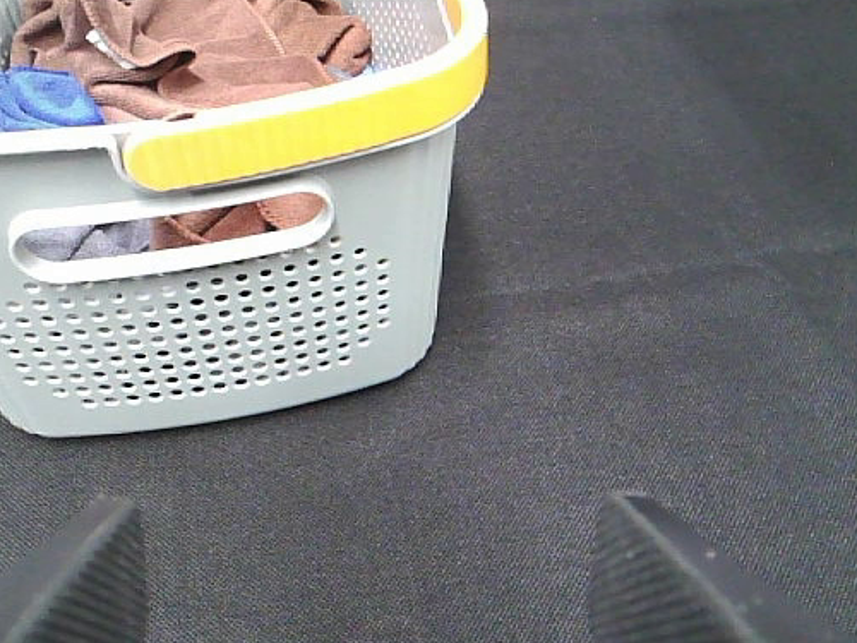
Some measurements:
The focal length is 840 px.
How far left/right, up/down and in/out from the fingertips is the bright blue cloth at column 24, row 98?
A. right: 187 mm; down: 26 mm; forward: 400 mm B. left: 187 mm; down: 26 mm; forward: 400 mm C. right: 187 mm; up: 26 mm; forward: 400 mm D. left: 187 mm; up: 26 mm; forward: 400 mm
D
